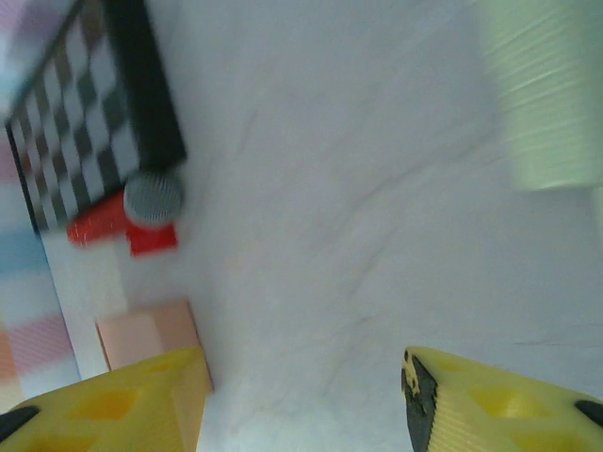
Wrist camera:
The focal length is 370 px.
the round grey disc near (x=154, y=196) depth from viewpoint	335 mm.
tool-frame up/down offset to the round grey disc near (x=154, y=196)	50 mm down.
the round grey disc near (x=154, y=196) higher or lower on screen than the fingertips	Higher.
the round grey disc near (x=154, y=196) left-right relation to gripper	Left.
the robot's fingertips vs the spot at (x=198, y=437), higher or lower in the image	Higher.
